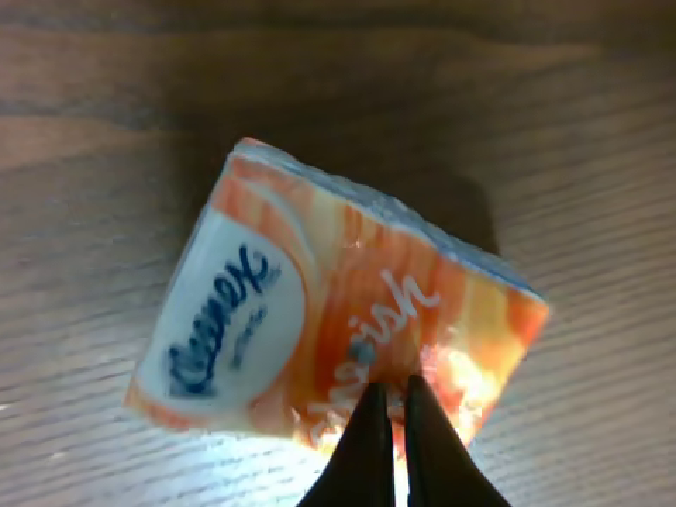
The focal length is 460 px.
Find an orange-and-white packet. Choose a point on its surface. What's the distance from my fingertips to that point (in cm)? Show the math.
Where the fingertips would meet: pixel (386, 419), depth ~ 9.5 cm
Orange-and-white packet: pixel (330, 297), depth ~ 8.7 cm
Ahead = object depth - fingertip depth = 8.7 - 9.5 = -0.8 cm
Right of the fingertips ~ -1.1 cm
Down from the fingertips ~ -2.6 cm
Distance = sqrt(ahead**2 + right**2 + down**2) = sqrt((-0.8)**2 + (-1.1)**2 + (-2.6)**2) = 2.9 cm
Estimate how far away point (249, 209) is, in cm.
8.3
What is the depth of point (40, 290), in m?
0.104
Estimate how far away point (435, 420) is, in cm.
7.4
